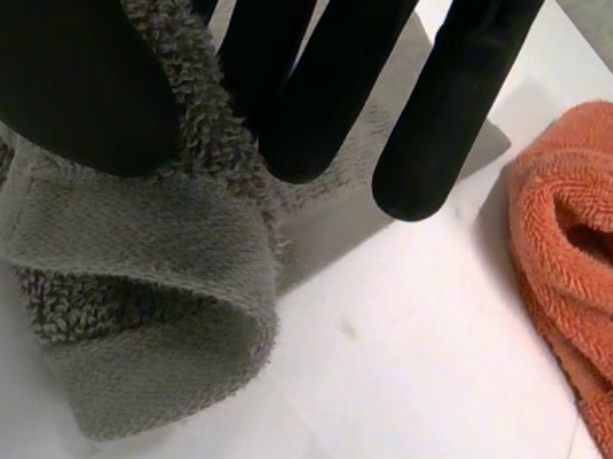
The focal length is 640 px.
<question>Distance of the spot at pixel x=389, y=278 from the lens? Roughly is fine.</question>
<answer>24 centimetres or so.</answer>
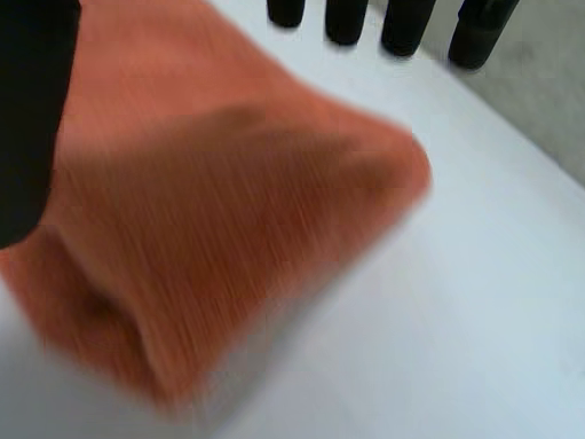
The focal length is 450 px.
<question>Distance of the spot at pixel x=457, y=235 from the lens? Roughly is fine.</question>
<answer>30 centimetres or so.</answer>
